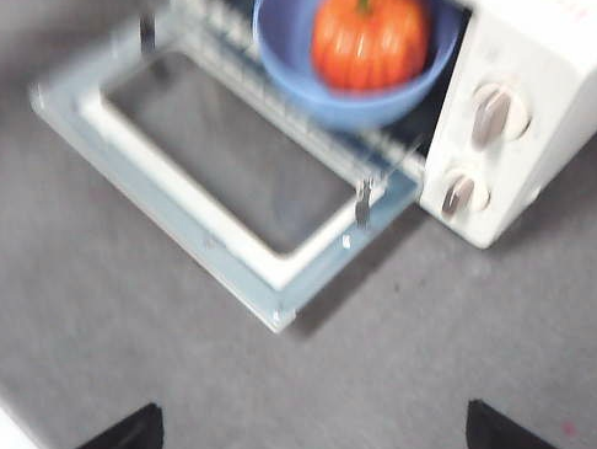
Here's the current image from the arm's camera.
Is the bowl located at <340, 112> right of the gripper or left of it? right
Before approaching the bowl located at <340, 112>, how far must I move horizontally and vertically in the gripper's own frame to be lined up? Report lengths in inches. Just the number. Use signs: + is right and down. (1, -2)
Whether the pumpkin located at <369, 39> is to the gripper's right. yes
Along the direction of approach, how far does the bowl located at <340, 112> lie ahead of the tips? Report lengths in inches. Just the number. 11
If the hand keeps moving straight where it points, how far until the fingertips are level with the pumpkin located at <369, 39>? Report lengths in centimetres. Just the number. 28
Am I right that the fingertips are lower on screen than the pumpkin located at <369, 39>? yes
